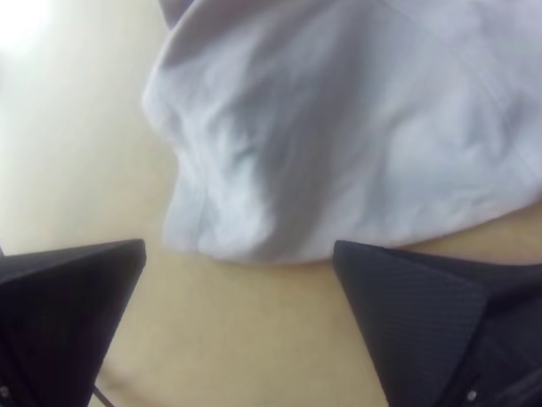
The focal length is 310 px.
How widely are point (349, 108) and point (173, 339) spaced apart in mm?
168

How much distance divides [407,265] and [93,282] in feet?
0.269

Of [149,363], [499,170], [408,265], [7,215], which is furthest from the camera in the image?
[7,215]

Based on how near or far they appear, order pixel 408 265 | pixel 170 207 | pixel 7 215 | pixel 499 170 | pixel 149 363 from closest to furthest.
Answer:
pixel 408 265 → pixel 499 170 → pixel 170 207 → pixel 149 363 → pixel 7 215

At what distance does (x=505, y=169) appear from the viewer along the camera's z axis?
0.370 ft

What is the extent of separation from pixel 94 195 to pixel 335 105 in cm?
15.7

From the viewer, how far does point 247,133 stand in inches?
5.20

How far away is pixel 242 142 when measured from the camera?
13.3 centimetres

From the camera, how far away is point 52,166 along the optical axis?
7.35 inches

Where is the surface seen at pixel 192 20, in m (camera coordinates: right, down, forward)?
(-0.038, -0.090, 0.128)

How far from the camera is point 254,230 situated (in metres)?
0.139

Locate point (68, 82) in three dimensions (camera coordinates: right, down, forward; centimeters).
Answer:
(-14.6, -8.5, 17.2)

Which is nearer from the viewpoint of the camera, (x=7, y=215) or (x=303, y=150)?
(x=303, y=150)

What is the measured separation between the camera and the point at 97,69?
16.3 centimetres

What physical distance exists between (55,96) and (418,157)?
0.790 ft

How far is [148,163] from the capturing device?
0.161m

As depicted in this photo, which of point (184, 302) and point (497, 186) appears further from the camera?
point (184, 302)

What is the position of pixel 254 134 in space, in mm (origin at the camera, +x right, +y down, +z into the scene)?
(-7, -30, 132)

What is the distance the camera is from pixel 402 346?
0.231ft

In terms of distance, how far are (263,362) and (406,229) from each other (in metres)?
0.107

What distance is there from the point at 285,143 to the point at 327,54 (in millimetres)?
46

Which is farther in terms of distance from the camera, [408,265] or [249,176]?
[249,176]

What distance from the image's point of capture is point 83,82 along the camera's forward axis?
0.168 metres
